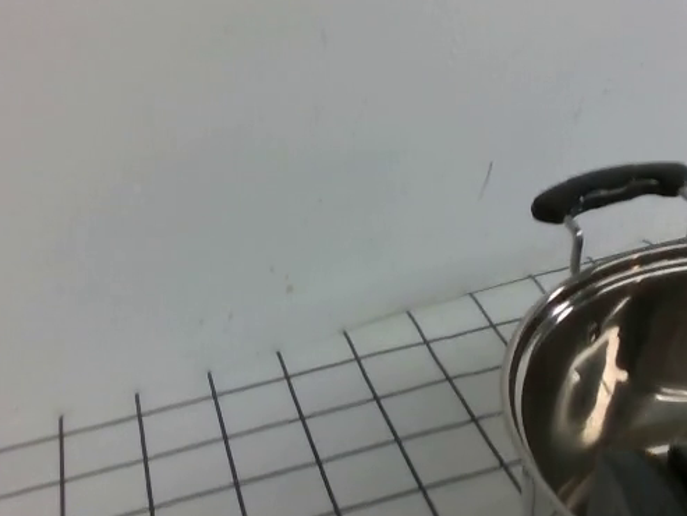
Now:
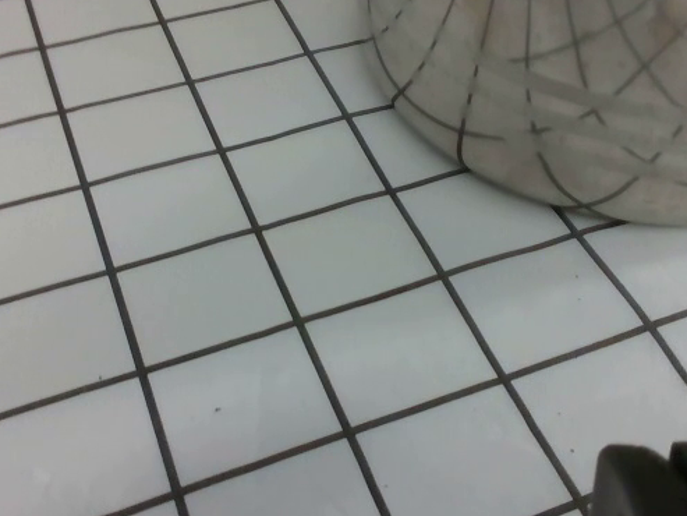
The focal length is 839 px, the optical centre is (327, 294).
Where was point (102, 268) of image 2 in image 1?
out of view
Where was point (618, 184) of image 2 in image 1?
out of view
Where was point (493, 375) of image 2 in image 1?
out of view
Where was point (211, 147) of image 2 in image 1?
out of view
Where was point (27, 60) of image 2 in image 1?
out of view
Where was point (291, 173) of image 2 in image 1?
out of view
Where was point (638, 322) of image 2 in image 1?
out of view
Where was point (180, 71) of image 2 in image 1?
out of view
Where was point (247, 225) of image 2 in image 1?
out of view
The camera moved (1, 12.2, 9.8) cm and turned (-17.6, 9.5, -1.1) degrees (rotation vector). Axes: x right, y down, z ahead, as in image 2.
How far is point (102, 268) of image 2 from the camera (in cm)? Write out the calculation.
In image 1: out of view, so can't triangulate
Depth by eye ≈ 28.1 cm
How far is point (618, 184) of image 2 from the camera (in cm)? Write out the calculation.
In image 1: out of view, so can't triangulate
Depth by eye ≈ 28.1 cm
